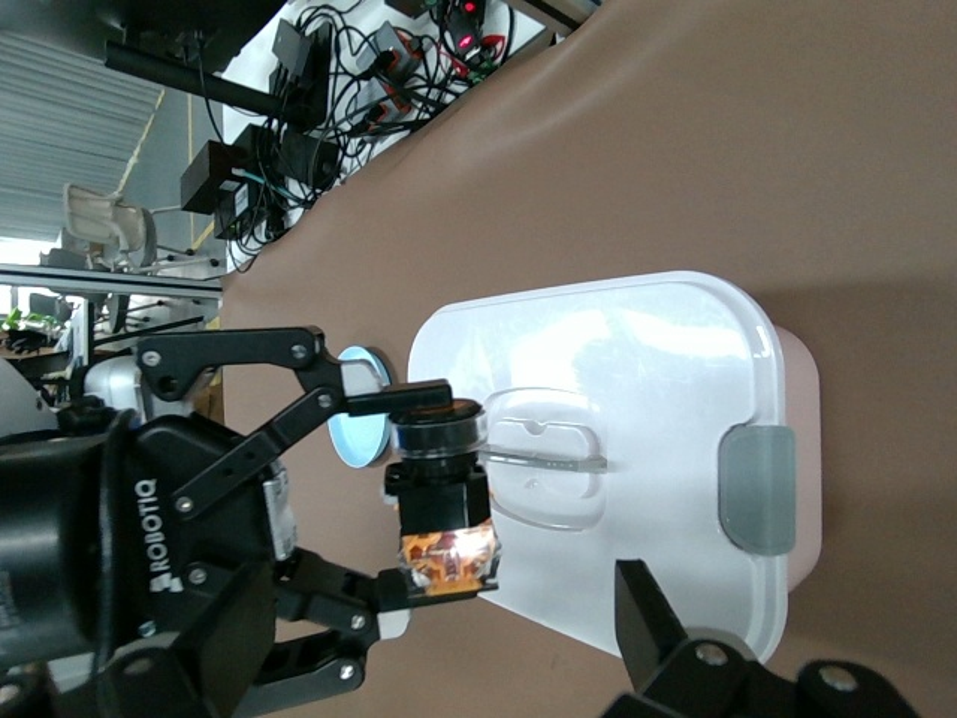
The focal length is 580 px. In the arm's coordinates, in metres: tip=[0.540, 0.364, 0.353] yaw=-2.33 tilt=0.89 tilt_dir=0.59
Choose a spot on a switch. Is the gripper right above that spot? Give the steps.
Switch: pixel (446, 524)
Spot straight below the gripper: (757, 490)
Offset right in the image ≈ -0.050 m
Offset up in the image ≈ -0.001 m
Image right, in the arm's axes = (cos(yaw), sin(yaw)) = (cos(-2.33), sin(-2.33)) = (-0.688, -0.725)
Image up, in the arm's axes = (-sin(yaw), cos(yaw)) = (0.725, -0.688)
Move = offset right × image right + offset up × image up = -0.050 × (-0.688, -0.725) + (-0.001) × (0.725, -0.688) = (0.034, 0.037) m
Target = tip + move = (0.540, 0.364) + (0.034, 0.037) = (0.574, 0.401) m
Distance to move = √(0.034² + 0.037²) = 0.050 m
Lined up (within 0.02 m)? 0.050 ≥ 0.02, so no
